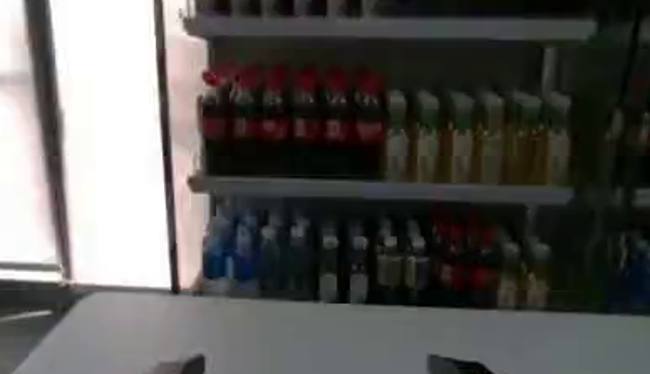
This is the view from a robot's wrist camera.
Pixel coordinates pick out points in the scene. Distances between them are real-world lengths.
Estimate the distance that separates the spot at (384, 280) and the spot at (392, 128). -> About 0.37 m
Find the distance between the spot at (46, 31) and the camera. -> About 1.85 m
What's the camera depth reading for the spot at (384, 163)? -> About 1.32 m
Need depth of the spot at (463, 257) from the camera. -> About 1.35 m
Find the difference in distance from the camera, the spot at (138, 156) versus the spot at (384, 280). -> About 0.63 m
